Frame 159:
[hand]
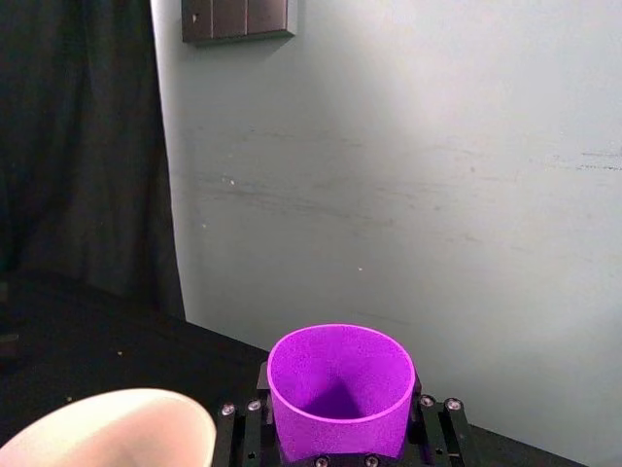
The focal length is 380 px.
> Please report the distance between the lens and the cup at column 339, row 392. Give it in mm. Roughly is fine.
164 millimeters
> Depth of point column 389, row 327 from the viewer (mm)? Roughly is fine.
752 millimeters
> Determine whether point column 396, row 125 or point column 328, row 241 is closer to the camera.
Point column 396, row 125
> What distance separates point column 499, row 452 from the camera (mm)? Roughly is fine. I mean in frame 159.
361 millimeters
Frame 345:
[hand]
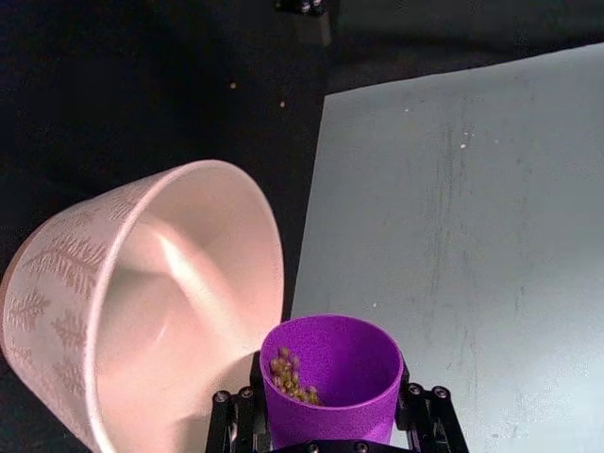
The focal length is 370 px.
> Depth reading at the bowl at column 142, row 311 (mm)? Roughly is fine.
209 millimeters
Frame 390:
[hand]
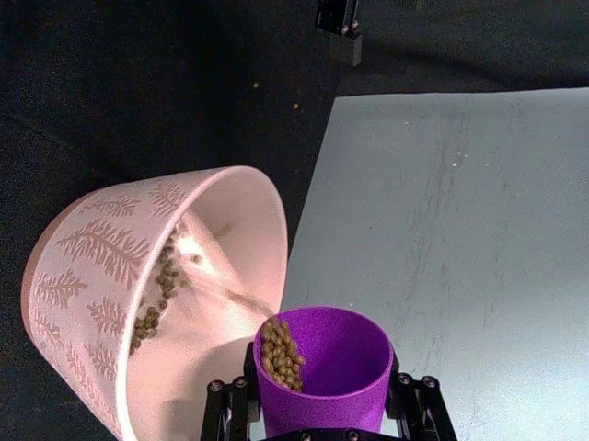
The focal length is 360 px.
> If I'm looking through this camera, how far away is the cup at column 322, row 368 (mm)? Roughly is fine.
166 millimeters
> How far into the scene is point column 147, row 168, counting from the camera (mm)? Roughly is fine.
216 millimeters
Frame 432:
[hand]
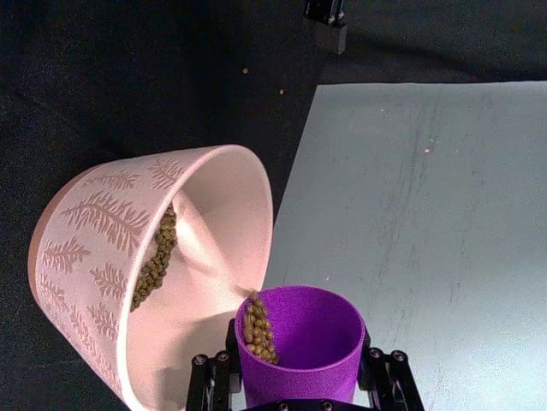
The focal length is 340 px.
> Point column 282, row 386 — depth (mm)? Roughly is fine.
122 millimeters
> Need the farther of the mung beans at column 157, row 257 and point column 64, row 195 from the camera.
The mung beans at column 157, row 257
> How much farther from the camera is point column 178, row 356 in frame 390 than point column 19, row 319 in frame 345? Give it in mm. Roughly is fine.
75 millimeters
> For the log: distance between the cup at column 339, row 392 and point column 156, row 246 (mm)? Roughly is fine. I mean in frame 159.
798 millimeters
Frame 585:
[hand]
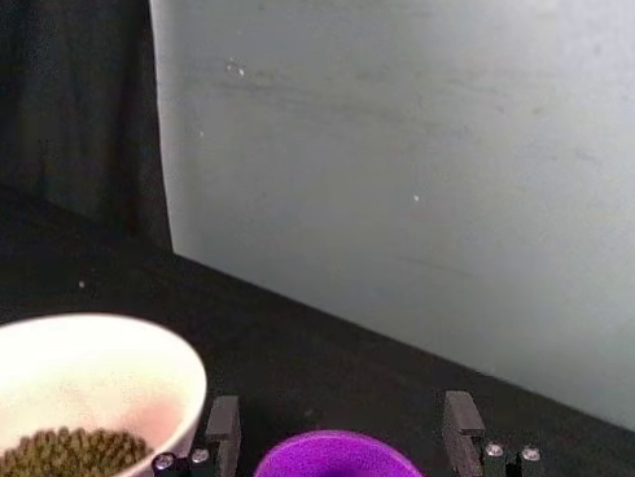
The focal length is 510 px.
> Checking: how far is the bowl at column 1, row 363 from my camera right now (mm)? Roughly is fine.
257 millimeters
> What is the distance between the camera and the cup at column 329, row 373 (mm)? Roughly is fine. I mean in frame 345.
164 millimeters
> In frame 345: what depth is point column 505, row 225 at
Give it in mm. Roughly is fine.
656 millimeters
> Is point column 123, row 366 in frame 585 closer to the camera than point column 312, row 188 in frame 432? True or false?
True
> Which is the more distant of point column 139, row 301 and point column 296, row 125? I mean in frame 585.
Point column 296, row 125
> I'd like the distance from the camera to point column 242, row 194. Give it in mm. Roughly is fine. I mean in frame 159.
865 millimeters
